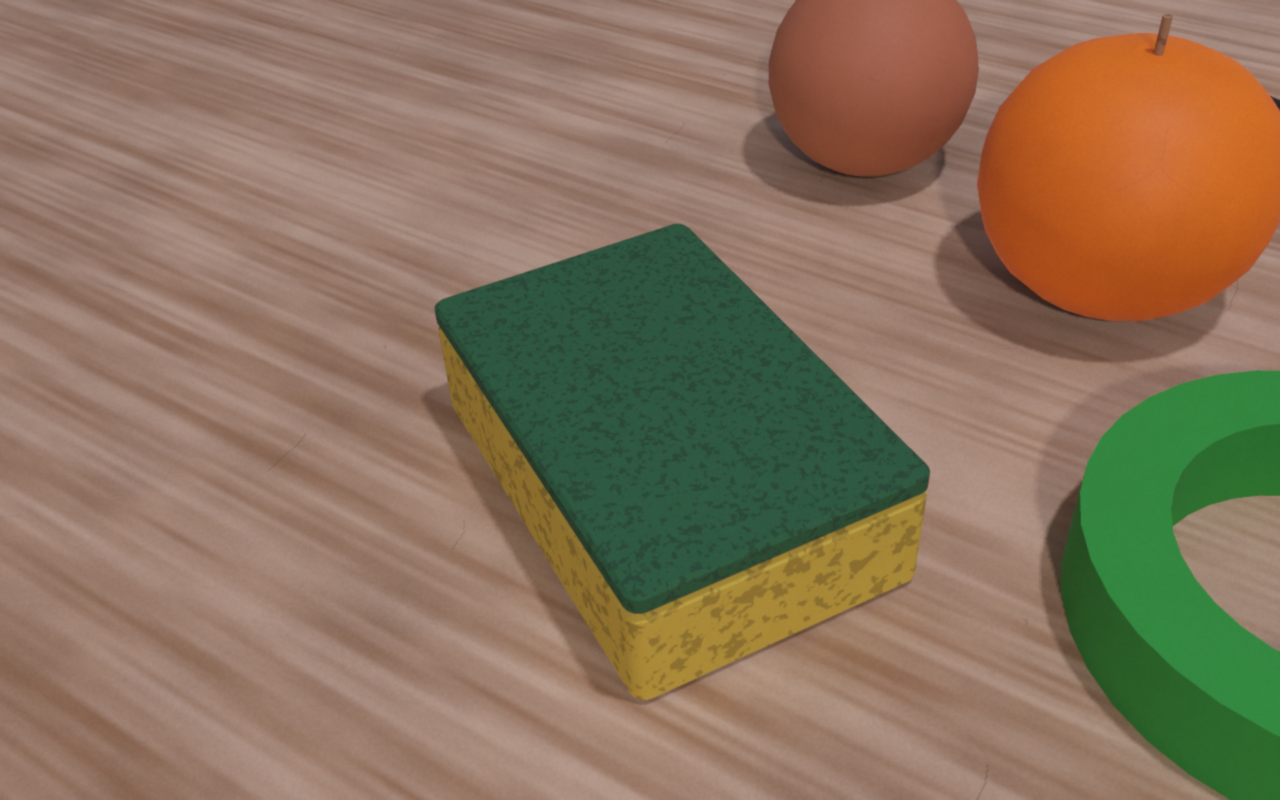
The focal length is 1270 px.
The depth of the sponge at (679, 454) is 277 mm.
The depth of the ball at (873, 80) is 379 mm.
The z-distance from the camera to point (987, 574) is 293 mm.
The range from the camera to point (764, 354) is 301 mm.
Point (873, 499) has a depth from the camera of 265 mm.
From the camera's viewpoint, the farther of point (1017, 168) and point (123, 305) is point (123, 305).
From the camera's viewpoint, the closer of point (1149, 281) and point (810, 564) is point (810, 564).
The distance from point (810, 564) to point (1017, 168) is 131 mm.
